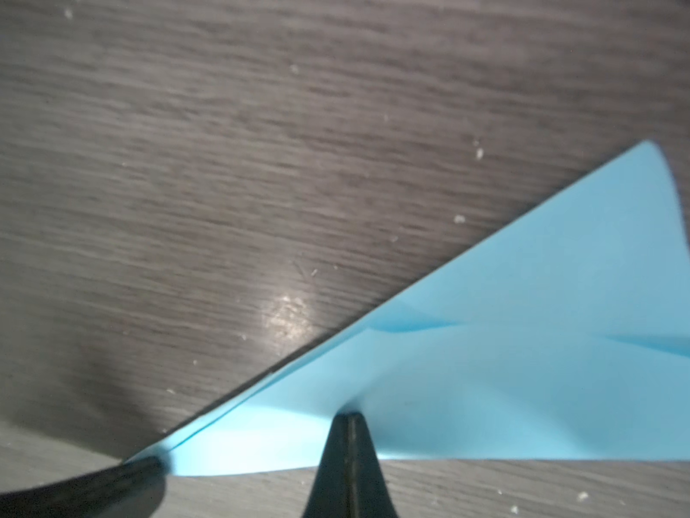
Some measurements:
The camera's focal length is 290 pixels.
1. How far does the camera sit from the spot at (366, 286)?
Approximately 7.9 cm
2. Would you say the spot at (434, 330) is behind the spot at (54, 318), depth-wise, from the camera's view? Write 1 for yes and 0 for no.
0
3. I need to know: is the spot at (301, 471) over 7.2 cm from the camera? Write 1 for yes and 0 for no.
1
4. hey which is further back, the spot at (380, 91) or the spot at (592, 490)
The spot at (592, 490)
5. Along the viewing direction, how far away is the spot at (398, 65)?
Approximately 6.2 cm
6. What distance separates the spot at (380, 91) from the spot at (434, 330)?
Approximately 5.7 cm
